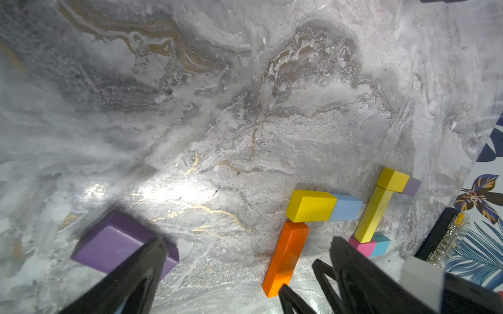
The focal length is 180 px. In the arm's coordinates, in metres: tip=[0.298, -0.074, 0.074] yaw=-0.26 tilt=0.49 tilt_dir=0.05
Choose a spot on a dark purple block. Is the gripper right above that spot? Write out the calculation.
Dark purple block: pixel (413, 184)
Spot straight below the gripper: (213, 190)
Offset right in the image ~ 0.346 m
Offset up in the image ~ -0.077 m (as if seen from straight overhead; perspective puts the point's pixel above the landing spot)
Image right, in the arm's axes = (cos(yaw), sin(yaw)) = (cos(-0.26), sin(-0.26)) = (0.966, -0.257)
Image up, in the arm's axes = (-sin(yaw), cos(yaw)) = (0.257, 0.966)
Move = offset right * image right + offset up * image up = 0.346 * (0.966, -0.257) + (-0.077) * (0.257, 0.966) = (0.314, -0.163) m
Goal = tip + move = (0.298, -0.074) + (0.314, -0.163) = (0.612, -0.237) m
Distance to move = sqrt(0.314**2 + (-0.163)**2) = 0.354 m
Lined up (within 0.02 m)? 0.354 >= 0.02, so no
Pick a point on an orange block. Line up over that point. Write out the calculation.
Orange block: pixel (296, 230)
Spot straight below the gripper: (213, 190)
Offset right in the image ~ 0.085 m
Offset up in the image ~ -0.064 m
Image right, in the arm's axes = (cos(yaw), sin(yaw)) = (cos(-0.26), sin(-0.26)) = (0.966, -0.257)
Image up, in the arm's axes = (-sin(yaw), cos(yaw)) = (0.257, 0.966)
Move = offset right * image right + offset up * image up = 0.085 * (0.966, -0.257) + (-0.064) * (0.257, 0.966) = (0.066, -0.084) m
Goal = tip + move = (0.298, -0.074) + (0.066, -0.084) = (0.364, -0.158) m
Distance to move = sqrt(0.066**2 + (-0.084)**2) = 0.107 m
Lined up to begin with (within 0.02 m)? 0.107 >= 0.02, so no
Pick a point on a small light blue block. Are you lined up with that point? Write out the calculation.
Small light blue block: pixel (348, 205)
Spot straight below the gripper: (213, 190)
Offset right in the image ~ 0.169 m
Offset up in the image ~ -0.059 m
Image right, in the arm's axes = (cos(yaw), sin(yaw)) = (cos(-0.26), sin(-0.26)) = (0.966, -0.257)
Image up, in the arm's axes = (-sin(yaw), cos(yaw)) = (0.257, 0.966)
Move = offset right * image right + offset up * image up = 0.169 * (0.966, -0.257) + (-0.059) * (0.257, 0.966) = (0.148, -0.100) m
Goal = tip + move = (0.298, -0.074) + (0.148, -0.100) = (0.446, -0.174) m
Distance to move = sqrt(0.148**2 + (-0.100)**2) = 0.179 m
Lined up (within 0.02 m)? 0.179 >= 0.02, so no
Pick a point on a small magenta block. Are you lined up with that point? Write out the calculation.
Small magenta block: pixel (369, 246)
Spot straight below the gripper: (213, 190)
Offset right in the image ~ 0.254 m
Offset up in the image ~ -0.164 m
Image right, in the arm's axes = (cos(yaw), sin(yaw)) = (cos(-0.26), sin(-0.26)) = (0.966, -0.257)
Image up, in the arm's axes = (-sin(yaw), cos(yaw)) = (0.257, 0.966)
Move = offset right * image right + offset up * image up = 0.254 * (0.966, -0.257) + (-0.164) * (0.257, 0.966) = (0.203, -0.224) m
Goal = tip + move = (0.298, -0.074) + (0.203, -0.224) = (0.501, -0.298) m
Distance to move = sqrt(0.203**2 + (-0.224)**2) = 0.302 m
Lined up (within 0.02 m)? 0.302 >= 0.02, so no
